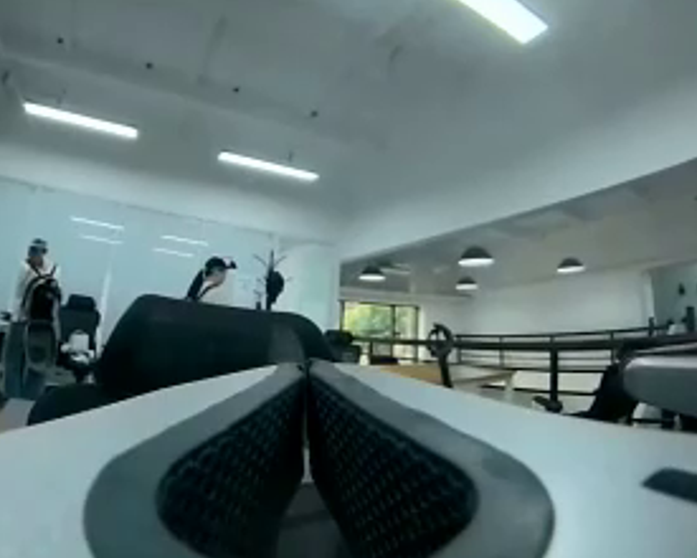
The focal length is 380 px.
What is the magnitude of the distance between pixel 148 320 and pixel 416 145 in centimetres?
402.8

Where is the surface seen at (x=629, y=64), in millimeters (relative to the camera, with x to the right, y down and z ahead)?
(2195, -1440, 2315)

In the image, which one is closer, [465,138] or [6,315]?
[6,315]

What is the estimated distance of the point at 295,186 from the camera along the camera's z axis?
189.72 inches

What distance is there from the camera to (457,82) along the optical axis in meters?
3.400

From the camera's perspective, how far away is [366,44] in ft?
9.351

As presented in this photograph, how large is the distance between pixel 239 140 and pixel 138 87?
142.0 centimetres

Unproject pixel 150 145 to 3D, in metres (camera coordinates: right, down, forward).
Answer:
(-2.262, -1.456, 3.812)

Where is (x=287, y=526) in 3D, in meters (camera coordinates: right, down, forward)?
(-0.075, 0.359, 0.530)

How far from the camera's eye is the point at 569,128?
281.1cm

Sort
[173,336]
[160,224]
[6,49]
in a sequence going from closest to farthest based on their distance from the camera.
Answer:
[173,336]
[6,49]
[160,224]

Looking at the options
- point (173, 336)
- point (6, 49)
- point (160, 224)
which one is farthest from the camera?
point (160, 224)

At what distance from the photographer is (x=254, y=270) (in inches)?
174.11

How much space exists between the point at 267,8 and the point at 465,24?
5.250 ft

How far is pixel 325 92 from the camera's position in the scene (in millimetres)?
3545

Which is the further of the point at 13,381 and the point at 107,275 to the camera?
the point at 107,275

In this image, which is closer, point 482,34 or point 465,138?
point 482,34

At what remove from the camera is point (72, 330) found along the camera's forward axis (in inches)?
123.01

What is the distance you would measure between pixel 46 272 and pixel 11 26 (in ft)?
7.626

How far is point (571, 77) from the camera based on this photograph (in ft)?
8.888

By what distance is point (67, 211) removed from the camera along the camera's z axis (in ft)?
10.732

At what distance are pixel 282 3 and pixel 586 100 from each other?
254.3 cm

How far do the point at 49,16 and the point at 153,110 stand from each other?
4.862ft
